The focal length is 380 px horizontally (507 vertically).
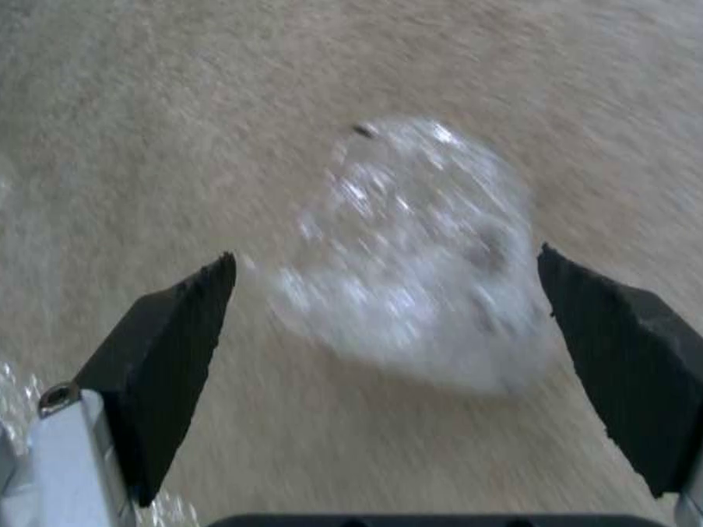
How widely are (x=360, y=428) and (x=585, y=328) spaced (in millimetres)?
154

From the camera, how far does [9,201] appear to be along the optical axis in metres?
0.278

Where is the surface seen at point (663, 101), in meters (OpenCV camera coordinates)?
(0.201, -0.078, 0.239)

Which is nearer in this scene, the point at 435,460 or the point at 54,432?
the point at 54,432

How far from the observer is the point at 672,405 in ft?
0.250

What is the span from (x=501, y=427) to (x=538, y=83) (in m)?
0.169

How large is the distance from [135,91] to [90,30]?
55mm

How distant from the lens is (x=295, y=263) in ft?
0.818

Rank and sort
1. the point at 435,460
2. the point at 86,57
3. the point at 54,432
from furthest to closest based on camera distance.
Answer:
1. the point at 86,57
2. the point at 435,460
3. the point at 54,432

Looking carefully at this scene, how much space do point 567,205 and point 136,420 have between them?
0.806 feet

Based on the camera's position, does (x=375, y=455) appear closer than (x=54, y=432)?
No

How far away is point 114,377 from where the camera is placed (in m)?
0.076

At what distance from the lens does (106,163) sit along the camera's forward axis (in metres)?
0.274

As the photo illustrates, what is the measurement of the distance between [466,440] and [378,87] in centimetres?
18.1

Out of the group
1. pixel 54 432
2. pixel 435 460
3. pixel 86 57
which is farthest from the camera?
pixel 86 57

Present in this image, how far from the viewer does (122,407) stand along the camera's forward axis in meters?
0.074

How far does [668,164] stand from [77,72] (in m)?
0.411

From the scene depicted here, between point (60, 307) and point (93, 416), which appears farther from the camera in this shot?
point (60, 307)

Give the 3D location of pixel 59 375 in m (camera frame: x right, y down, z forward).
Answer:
(-0.195, 0.056, 0.256)

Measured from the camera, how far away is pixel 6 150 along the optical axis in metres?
0.284

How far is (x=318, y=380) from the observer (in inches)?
9.35

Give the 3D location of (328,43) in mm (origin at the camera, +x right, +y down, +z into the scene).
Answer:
(-16, -117, 268)

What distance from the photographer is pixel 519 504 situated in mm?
215
